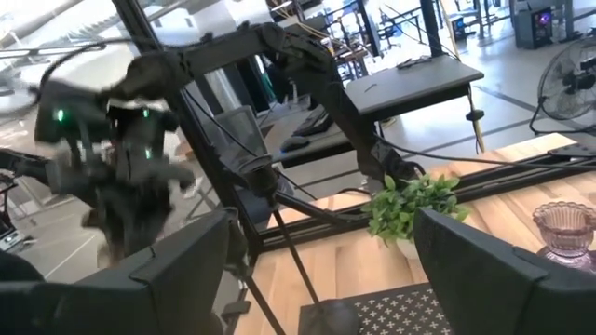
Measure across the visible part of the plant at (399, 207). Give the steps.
Real size ≈ 13.7 cm
Endpoints: (371, 216), (453, 192)
Apparent size = √((453 − 371)² + (216 − 192)²) = 85 px
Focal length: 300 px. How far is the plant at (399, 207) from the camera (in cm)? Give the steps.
Depth = focal length × real size ÷ apparent size = 300 × 13.7 ÷ 85 = 48.4 cm
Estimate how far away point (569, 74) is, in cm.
209.1
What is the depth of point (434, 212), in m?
0.10
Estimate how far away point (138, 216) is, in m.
0.32
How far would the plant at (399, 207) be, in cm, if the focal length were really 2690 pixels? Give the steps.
Depth = focal length × real size ÷ apparent size = 2690 × 13.7 ÷ 85 = 433.6 cm
